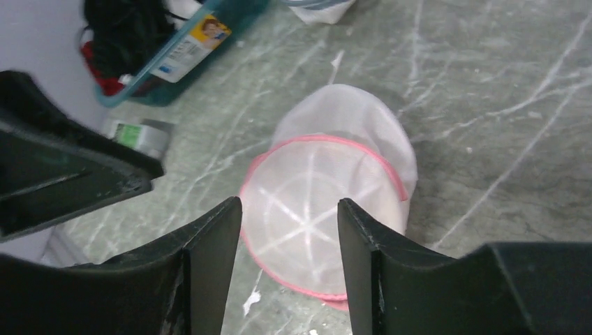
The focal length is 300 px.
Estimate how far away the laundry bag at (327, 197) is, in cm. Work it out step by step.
Actual span ≈ 19.1 cm
Edge pixels: (273, 277), (388, 108)
Apparent span = √((388 - 273)² + (277 - 108)²) = 204 px
Distance = focal length · actual span / apparent span = 300 · 19.1 / 204 = 28.1 cm
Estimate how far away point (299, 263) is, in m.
0.266
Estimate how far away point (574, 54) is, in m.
0.239
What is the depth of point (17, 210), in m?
0.176
